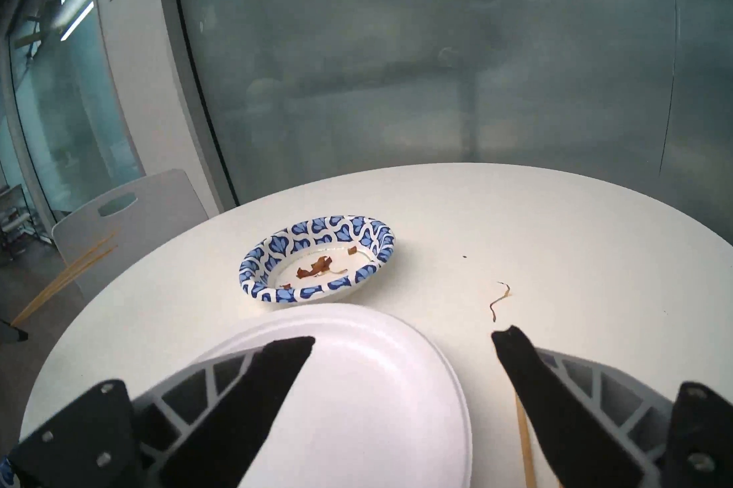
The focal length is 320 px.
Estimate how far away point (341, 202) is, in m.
0.612
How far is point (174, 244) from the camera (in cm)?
55.6
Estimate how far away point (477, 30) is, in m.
0.659
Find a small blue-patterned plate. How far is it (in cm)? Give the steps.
Location: (271, 269)
Opposite edges: (239, 269), (393, 248)
Apparent size = √((393 − 239)² + (269 − 248)²) = 155 px
Real size ≈ 17.5 cm
Distance from the camera = focal length × real size / apparent size = 320 × 17.5 / 155 = 36.1 cm
